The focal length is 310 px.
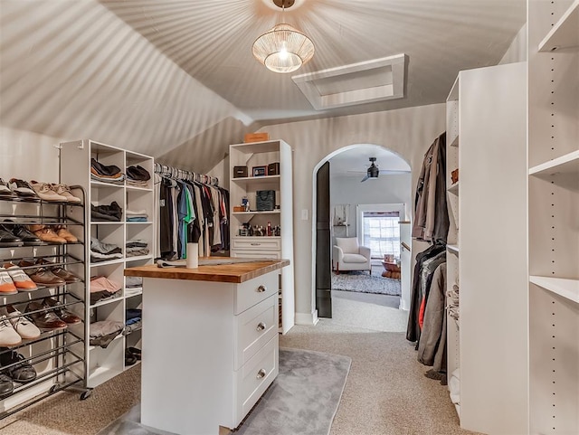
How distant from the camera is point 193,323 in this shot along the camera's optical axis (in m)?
1.62

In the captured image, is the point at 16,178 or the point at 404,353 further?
the point at 404,353

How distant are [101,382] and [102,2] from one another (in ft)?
8.01

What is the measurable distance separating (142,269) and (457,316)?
1873 millimetres

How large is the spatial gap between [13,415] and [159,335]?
1.12m

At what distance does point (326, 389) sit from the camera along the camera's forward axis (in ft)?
7.01

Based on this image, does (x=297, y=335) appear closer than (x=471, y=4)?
No

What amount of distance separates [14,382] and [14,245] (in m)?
0.83

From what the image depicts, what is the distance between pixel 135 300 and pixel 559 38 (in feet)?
10.8

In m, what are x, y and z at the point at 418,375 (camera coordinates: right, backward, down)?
(0.97, -2.35, 1.19)

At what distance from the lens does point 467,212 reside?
5.55 feet

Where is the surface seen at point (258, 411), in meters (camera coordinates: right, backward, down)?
(-0.18, -1.85, 1.15)

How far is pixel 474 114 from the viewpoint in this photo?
1.70 metres

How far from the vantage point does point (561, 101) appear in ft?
2.75

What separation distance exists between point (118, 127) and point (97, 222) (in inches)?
32.0

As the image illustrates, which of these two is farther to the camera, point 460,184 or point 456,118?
point 456,118

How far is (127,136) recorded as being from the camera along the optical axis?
2.69 meters

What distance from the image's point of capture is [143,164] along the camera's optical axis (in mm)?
2822

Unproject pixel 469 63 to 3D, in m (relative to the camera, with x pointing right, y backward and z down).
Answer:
(1.37, -2.38, -1.17)

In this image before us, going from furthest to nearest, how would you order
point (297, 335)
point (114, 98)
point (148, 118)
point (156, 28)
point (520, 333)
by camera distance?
point (297, 335) → point (148, 118) → point (114, 98) → point (156, 28) → point (520, 333)

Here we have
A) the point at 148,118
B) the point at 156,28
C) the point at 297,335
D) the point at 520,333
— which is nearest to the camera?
the point at 520,333

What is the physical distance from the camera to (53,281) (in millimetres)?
1990

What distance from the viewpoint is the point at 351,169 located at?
6.94m
